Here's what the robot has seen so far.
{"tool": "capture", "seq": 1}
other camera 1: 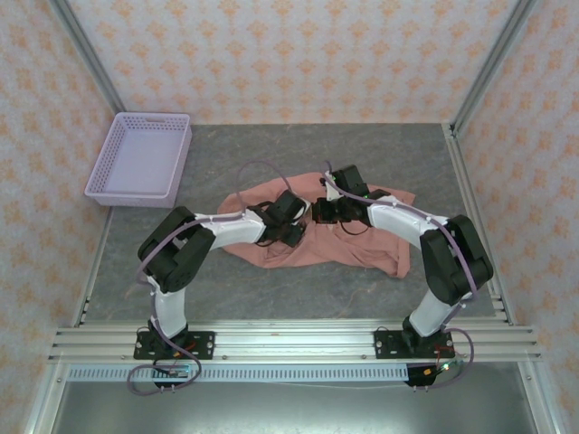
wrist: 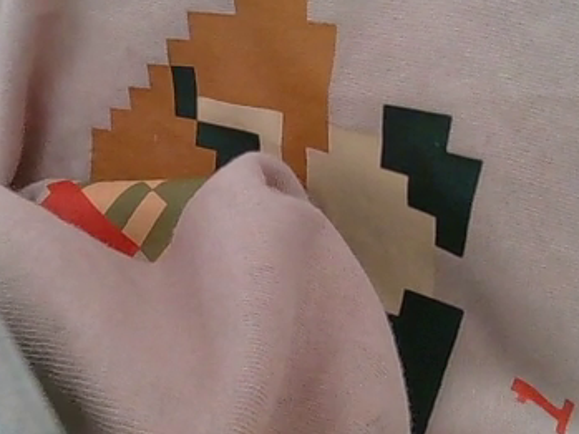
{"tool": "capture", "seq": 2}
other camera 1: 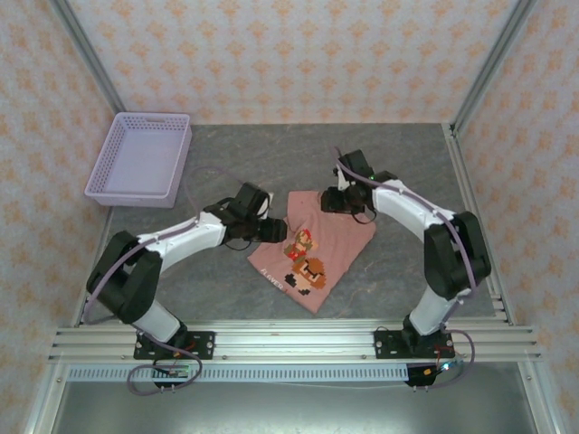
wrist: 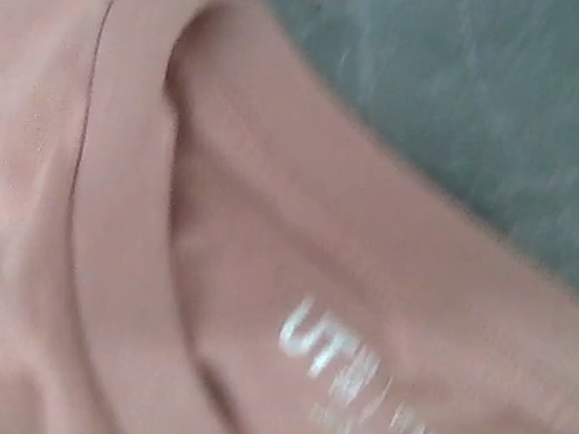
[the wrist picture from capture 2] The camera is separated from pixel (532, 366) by 0.149 m.
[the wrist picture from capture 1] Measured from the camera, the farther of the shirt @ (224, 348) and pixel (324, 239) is pixel (324, 239).
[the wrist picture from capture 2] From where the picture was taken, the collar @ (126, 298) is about 0.155 m away.
